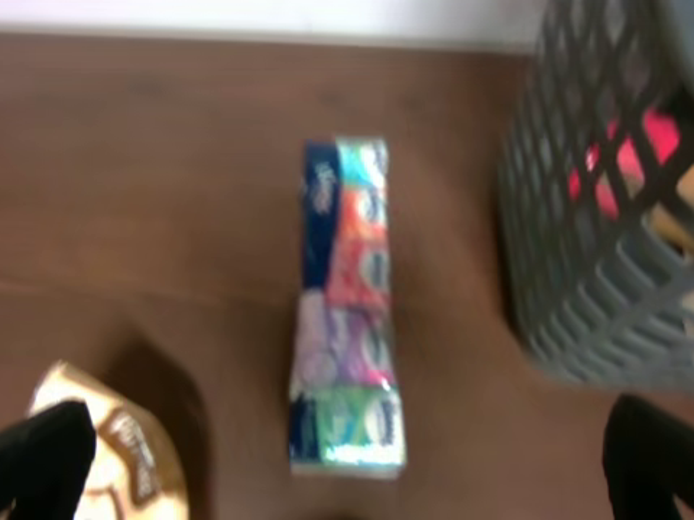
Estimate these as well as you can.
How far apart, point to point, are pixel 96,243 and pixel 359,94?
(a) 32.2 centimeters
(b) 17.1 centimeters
(a) 32.2 centimeters
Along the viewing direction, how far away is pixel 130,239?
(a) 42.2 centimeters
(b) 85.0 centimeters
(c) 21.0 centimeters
(a) 42.2 centimeters
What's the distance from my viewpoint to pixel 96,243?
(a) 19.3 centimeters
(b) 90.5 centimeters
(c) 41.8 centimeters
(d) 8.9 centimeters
(c) 41.8 centimeters
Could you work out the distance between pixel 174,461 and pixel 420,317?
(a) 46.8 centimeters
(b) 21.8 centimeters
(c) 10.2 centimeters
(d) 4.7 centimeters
(b) 21.8 centimeters
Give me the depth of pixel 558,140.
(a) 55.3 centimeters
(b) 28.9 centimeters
(b) 28.9 centimeters
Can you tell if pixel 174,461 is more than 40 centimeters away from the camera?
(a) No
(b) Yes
(a) No
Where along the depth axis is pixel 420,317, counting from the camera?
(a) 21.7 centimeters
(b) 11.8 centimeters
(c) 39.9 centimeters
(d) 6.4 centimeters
(c) 39.9 centimeters
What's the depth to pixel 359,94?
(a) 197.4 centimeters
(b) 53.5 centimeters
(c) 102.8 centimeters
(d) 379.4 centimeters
(b) 53.5 centimeters
